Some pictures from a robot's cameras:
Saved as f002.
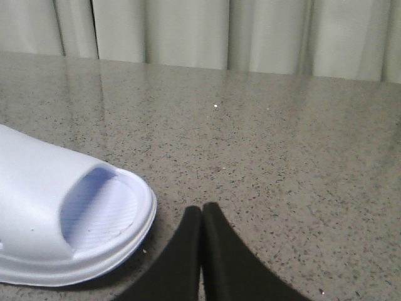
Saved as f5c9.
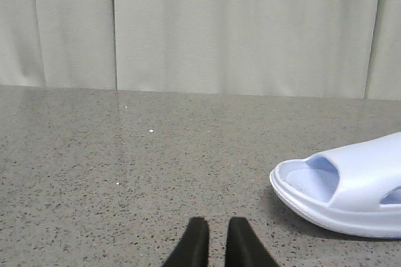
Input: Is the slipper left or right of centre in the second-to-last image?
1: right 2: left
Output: 2
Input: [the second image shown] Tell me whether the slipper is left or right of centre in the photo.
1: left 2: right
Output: 2
